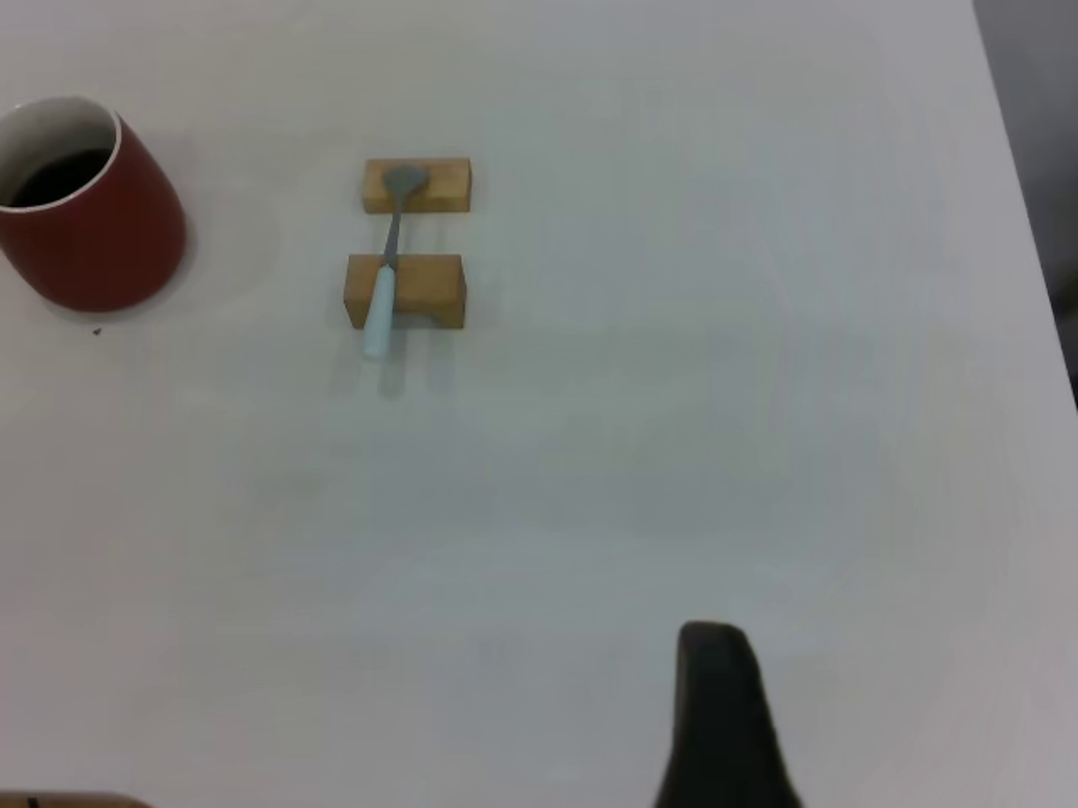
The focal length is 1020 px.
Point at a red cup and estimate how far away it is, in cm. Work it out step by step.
Pixel: (95, 248)
Endpoints: (92, 103), (92, 310)
Apparent size = 310 − 103 = 207 px
Real size ≈ 10.8 cm
Depth = focal length × real size / apparent size = 1020 × 10.8 / 207 = 53.2 cm
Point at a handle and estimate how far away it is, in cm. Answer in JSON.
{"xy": [379, 315], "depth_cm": 51.8}
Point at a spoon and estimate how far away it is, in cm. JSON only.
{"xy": [401, 180], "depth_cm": 58.7}
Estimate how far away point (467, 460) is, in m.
0.52
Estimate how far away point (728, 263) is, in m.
0.56
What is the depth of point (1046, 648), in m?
0.46
